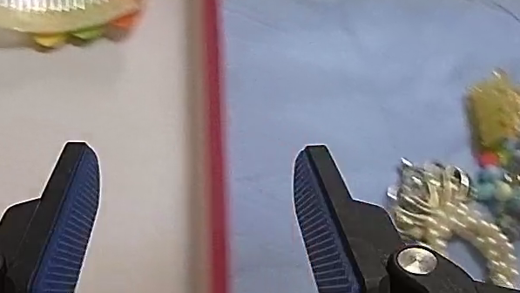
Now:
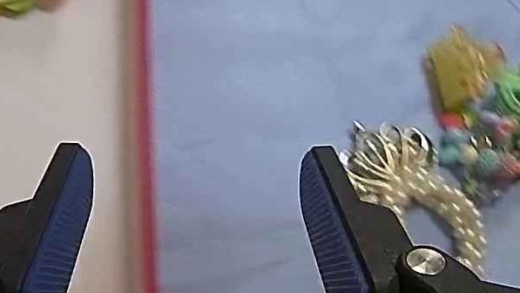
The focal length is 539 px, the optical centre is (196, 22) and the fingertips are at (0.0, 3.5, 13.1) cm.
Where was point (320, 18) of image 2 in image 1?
[371, 57]
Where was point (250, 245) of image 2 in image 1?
[302, 273]
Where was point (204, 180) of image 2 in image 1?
[262, 211]
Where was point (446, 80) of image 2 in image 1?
[486, 120]
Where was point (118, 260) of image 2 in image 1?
[184, 287]
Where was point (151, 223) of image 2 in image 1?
[223, 254]
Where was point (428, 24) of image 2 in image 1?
[469, 66]
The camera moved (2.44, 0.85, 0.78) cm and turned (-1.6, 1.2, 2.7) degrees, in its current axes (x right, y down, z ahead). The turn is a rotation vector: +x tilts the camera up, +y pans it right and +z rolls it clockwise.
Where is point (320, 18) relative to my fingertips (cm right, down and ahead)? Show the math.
Same point in image 1: (371, 57)
Lens distortion: too large to triangulate
Depth ≈ 26.7 cm
Right of the camera ≈ 6.3 cm
Down from the camera ≈ -0.2 cm
Offset = (right, down, depth) - fingertips = (6.3, -0.2, 26.7) - (0.0, 3.5, 13.1) = (6.3, -3.7, 13.6) cm
Would the fingertips close on that exact spot? no
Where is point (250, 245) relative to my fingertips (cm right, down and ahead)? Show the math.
Same point in image 1: (302, 273)
Lens distortion: too large to triangulate
Depth ≈ 19.8 cm
Right of the camera ≈ 2.1 cm
Down from the camera ≈ 8.7 cm
Offset = (right, down, depth) - fingertips = (2.1, 8.7, 19.8) - (0.0, 3.5, 13.1) = (2.1, 5.2, 6.7) cm
Would the fingertips close on that exact spot? no
